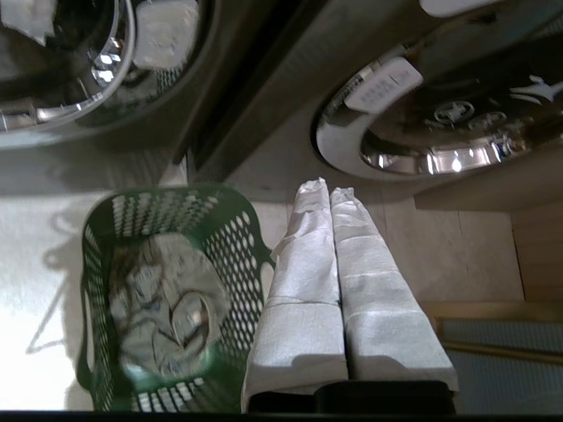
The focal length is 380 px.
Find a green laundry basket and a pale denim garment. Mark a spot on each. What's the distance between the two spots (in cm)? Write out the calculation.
Green laundry basket: pixel (206, 211), depth ~ 73.8 cm
Pale denim garment: pixel (169, 295), depth ~ 78.5 cm
Offset in the image plane ~ 19.4 cm
Depth offset = 78.5 - 73.8 = 4.7 cm
Total distance = sqrt(offset in the image plane**2 + depth offset**2) = sqrt(19.4**2 + 4.7**2) = 20.0 cm
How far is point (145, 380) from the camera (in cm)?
75.3
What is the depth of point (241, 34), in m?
0.397
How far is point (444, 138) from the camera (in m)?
0.718
